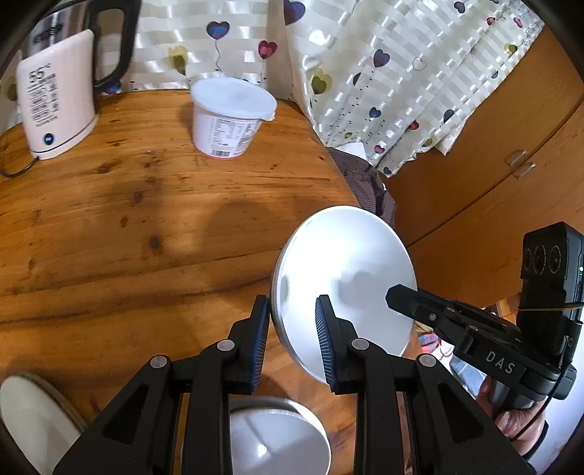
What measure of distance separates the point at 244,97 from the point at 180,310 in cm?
26.6

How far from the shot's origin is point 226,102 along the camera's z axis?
22.5 centimetres

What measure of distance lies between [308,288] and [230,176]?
0.209 meters

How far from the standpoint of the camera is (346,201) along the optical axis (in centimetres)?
37.1

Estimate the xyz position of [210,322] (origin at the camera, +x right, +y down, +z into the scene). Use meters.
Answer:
(-0.077, 0.075, 0.199)

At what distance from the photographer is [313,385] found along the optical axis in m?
0.209

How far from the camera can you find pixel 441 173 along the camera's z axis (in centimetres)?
72.5

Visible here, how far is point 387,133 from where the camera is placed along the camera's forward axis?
0.713 meters

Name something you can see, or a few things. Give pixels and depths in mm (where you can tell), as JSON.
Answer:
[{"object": "kettle", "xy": [58, 99]}, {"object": "steel plate", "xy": [350, 263], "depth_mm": 163}, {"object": "round wooden table", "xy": [110, 227], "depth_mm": 187}, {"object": "lidded white tub", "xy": [230, 117], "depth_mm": 226}, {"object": "cream dish", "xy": [29, 413]}]

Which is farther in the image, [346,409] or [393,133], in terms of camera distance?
[393,133]

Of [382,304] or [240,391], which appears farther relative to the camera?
[382,304]

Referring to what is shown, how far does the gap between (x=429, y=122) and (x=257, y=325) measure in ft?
2.814

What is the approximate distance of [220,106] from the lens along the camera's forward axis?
0.711 ft

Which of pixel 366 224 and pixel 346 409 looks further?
pixel 346 409

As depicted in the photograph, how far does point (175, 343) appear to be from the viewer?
17.5 cm

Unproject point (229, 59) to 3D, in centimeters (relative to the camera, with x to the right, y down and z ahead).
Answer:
(-13.3, -40.4, 34.9)

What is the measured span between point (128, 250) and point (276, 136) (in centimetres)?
31.0

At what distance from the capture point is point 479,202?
0.613 meters
